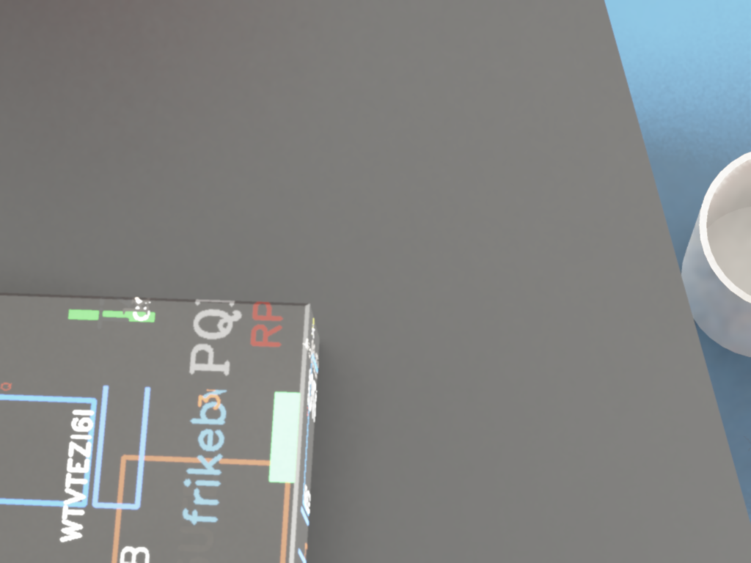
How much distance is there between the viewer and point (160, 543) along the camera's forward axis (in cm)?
37.8

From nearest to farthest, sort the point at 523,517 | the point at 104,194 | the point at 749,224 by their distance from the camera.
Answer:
the point at 523,517 < the point at 104,194 < the point at 749,224

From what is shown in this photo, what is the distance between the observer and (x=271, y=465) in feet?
1.253

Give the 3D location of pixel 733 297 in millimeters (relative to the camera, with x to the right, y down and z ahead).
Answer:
(159, 7, 855)

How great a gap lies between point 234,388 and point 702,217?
50.7 centimetres

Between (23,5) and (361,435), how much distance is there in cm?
13.0

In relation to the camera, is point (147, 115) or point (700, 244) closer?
point (147, 115)

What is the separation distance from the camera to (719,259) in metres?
0.931

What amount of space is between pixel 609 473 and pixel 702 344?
1.729 ft

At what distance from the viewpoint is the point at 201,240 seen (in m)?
0.427

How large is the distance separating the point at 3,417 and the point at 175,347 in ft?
0.122

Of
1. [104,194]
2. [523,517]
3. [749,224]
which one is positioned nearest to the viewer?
[523,517]

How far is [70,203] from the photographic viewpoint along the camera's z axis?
1.414ft

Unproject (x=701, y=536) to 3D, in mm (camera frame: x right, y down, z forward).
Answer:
(68, 53, 402)

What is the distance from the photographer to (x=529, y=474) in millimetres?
408

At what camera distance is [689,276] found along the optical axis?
90.4 cm

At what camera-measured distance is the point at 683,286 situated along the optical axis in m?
0.419

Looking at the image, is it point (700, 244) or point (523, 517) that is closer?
point (523, 517)

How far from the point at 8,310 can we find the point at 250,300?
0.182 feet

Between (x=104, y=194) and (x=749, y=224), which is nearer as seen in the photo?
(x=104, y=194)

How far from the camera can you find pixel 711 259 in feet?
2.804

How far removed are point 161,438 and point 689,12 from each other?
64.6cm

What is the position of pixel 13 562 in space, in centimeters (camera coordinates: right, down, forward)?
(-7.1, 5.5, 37.9)
